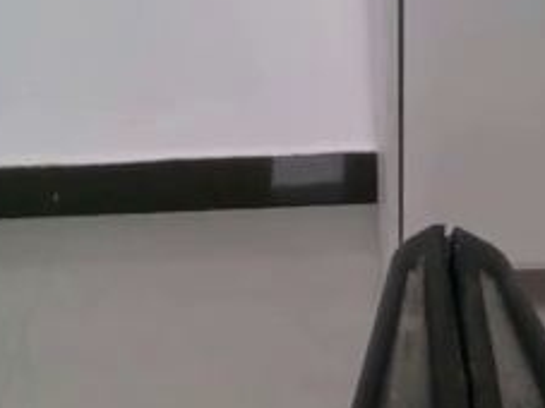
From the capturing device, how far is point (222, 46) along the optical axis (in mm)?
773

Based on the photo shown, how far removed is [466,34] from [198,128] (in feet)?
1.277

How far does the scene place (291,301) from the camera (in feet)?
2.530

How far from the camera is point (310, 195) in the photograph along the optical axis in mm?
861

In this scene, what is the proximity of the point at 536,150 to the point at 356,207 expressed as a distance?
1.117ft

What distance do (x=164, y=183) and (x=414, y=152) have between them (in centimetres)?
37.9

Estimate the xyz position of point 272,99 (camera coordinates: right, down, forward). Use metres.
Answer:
(0.002, -0.102, 0.803)

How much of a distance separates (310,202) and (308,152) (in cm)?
6.1

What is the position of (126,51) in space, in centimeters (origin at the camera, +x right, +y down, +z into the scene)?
(-13.4, -14.1, 78.2)

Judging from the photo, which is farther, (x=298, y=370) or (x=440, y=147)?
(x=298, y=370)

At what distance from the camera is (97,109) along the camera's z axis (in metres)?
0.817

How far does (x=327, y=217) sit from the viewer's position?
85.6 cm

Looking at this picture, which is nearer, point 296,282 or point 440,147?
point 440,147

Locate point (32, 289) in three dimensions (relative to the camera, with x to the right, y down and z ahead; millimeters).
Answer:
(-236, 87, 816)

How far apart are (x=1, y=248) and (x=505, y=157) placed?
0.551 metres

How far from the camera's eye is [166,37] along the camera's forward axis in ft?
2.525

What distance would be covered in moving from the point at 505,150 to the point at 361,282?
27.9cm

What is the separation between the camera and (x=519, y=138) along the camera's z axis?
53.2cm

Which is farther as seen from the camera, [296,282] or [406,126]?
[296,282]

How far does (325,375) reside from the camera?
70.2cm

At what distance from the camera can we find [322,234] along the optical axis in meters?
0.836
